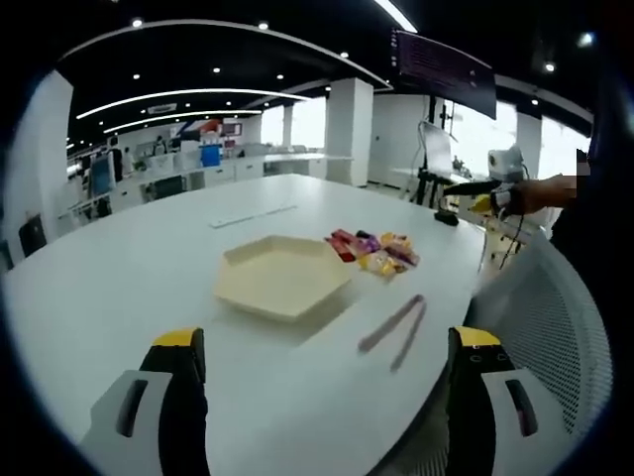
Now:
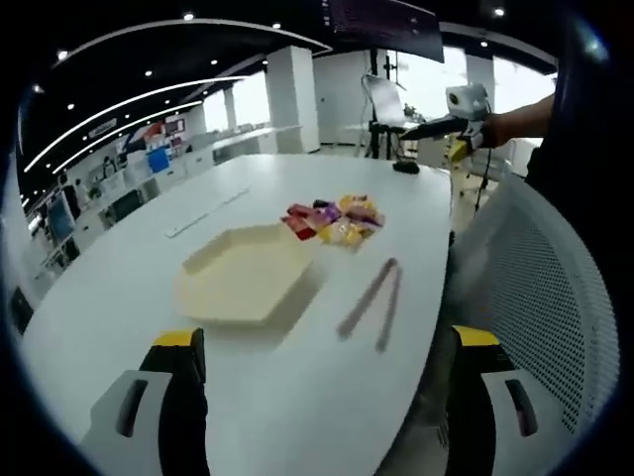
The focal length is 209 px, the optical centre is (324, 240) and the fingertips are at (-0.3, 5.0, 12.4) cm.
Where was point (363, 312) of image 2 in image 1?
[385, 335]
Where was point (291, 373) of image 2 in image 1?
[308, 372]
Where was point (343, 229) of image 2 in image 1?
[381, 260]
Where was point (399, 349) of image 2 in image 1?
[410, 374]
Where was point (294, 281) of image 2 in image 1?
[330, 292]
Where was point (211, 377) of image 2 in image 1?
[230, 360]
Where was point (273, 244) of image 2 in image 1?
[315, 258]
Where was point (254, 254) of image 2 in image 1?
[294, 262]
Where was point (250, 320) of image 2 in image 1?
[283, 315]
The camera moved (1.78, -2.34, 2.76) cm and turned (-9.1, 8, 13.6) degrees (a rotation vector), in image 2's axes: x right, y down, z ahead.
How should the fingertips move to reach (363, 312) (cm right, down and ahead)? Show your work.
In image 1: (385, 335)
Lens distortion: too large to triangulate
Depth: about 24.0 cm
Right of the camera: about 4.7 cm
Down from the camera: about 8.8 cm
From the fingertips = (right, down, depth) - fingertips = (4.7, 8.8, 24.0) - (-0.3, 5.0, 12.4) = (5.0, 3.8, 11.6) cm
Would the fingertips close on that exact spot? no
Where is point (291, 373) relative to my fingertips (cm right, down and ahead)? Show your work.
In image 1: (308, 372)
Lens distortion: noticeable, but triangulation still works here
Corrected for the turn = (308, 372) rotated by (9.1, -8, -13.6) degrees = (307, 334)
Parallax in y = 334 - 373 = -39 px
Pixels from centre = 334 - 240 = 94 px
Depth = (focal length * move down - pixels from centre * move ahead) / parallax = (209 * (-2.34) - 94 * 2.76) / (-39) = (-489.06 - 259.44) / (-39) = -748.5 / (-39) = 19.2 cm
Right of the camera: about -3.6 cm
Down from the camera: about 14.4 cm
From the fingertips = (right, down, depth) - fingertips = (-3.6, 14.4, 19.2) - (-0.3, 5.0, 12.4) = (-3.3, 9.4, 6.8) cm
Would the fingertips close on that exact spot? no
